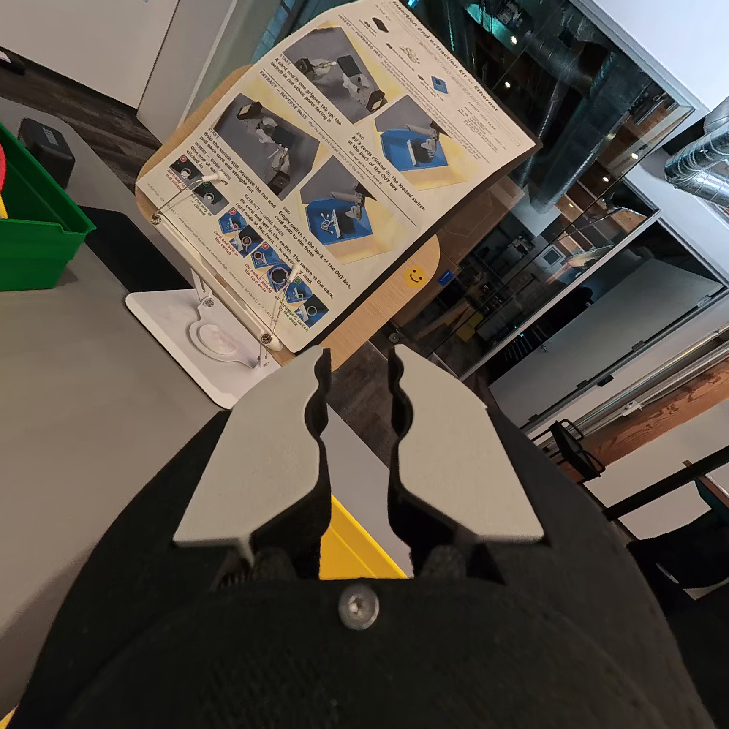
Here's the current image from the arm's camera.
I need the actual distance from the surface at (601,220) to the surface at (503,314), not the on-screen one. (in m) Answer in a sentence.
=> The Euclidean distance from the surface at (601,220) to the surface at (503,314) measures 1.206 m.
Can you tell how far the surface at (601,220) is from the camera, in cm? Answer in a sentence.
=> The depth of the surface at (601,220) is 323.9 cm.
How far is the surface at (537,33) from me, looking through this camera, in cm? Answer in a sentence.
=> The z-distance from the camera to the surface at (537,33) is 321.6 cm.
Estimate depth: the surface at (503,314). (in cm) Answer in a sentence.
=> The z-distance from the camera to the surface at (503,314) is 386.9 cm.
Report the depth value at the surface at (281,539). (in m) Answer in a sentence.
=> Along the camera's viewing axis, the surface at (281,539) is 0.067 m out.
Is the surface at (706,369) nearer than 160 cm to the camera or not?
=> no
